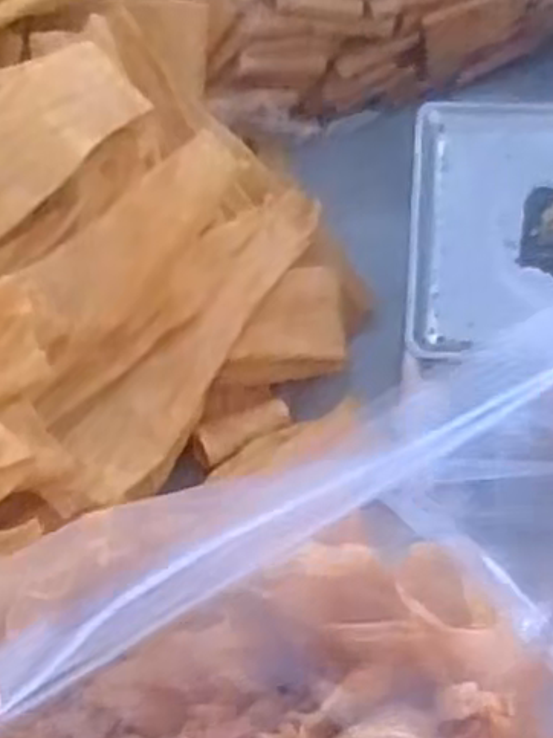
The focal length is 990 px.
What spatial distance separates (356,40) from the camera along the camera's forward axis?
2.918 feet

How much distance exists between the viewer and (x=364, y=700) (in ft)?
1.291

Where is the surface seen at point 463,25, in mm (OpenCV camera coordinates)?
(171, -309, 898)

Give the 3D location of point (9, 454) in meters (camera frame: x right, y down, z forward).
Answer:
(-0.160, 0.053, 0.620)

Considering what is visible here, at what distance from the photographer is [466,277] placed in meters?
0.749

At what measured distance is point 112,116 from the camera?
2.447 ft

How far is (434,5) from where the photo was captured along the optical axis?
87.3 centimetres

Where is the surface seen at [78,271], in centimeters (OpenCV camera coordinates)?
(-13.6, -6.7, 71.5)

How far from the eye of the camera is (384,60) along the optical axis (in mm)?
913

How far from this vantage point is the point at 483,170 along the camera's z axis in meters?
0.802

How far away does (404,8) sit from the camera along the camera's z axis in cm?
87.0

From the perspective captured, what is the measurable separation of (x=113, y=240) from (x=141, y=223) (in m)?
0.024

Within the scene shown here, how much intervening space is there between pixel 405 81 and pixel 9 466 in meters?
0.542

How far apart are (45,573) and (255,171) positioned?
54.0 centimetres

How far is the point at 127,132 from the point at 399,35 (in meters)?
0.276

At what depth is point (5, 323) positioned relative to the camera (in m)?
0.662

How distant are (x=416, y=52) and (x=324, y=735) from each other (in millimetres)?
694
